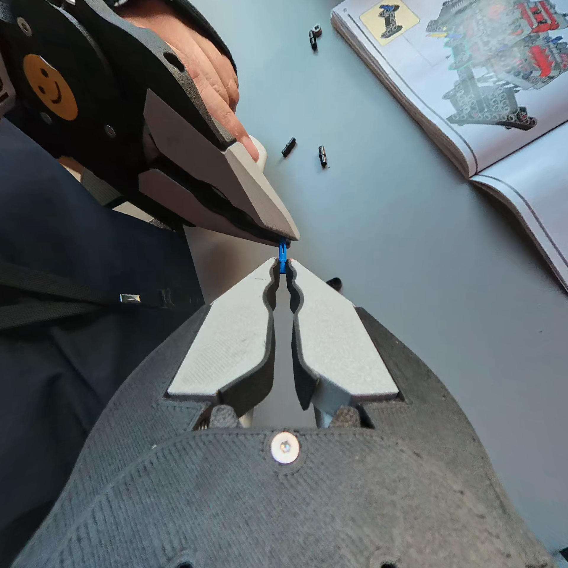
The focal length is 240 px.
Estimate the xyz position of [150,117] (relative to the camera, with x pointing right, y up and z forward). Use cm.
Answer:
(-6.4, 8.0, 11.5)

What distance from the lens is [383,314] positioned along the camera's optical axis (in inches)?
6.71

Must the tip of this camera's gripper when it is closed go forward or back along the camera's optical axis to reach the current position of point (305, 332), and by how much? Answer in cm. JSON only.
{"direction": "back", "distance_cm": 6.9}

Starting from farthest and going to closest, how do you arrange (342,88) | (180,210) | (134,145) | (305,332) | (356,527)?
(342,88) > (180,210) > (134,145) > (305,332) > (356,527)

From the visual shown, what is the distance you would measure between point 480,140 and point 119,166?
22.5cm

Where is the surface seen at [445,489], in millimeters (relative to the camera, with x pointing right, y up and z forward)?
(30, -38, 44)

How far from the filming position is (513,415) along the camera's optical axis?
0.14 metres

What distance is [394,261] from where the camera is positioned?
0.568ft

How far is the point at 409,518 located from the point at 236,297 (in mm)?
81

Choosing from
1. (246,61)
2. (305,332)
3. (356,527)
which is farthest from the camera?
(246,61)

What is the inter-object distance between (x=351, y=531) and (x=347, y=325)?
55mm

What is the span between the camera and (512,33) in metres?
0.16

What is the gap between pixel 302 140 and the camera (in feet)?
0.70

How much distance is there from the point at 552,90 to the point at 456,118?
4.9cm

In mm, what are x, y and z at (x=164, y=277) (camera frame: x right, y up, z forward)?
(-118, 7, 236)

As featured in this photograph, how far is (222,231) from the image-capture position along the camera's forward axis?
156mm

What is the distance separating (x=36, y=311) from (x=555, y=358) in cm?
32.4

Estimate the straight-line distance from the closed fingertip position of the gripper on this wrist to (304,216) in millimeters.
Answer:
67

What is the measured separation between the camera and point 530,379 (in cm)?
13.9

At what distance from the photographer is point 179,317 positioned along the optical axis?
231 millimetres

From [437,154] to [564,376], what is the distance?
6.23 inches

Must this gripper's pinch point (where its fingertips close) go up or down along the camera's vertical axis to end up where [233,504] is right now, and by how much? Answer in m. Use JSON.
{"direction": "down", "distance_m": 0.053}

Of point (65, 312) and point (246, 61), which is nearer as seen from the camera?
point (65, 312)

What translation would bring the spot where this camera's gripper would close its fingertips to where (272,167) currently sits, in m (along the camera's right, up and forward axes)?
(-0.010, 0.092, 0.066)

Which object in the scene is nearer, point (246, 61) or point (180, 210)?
point (180, 210)

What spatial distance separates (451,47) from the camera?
173 millimetres
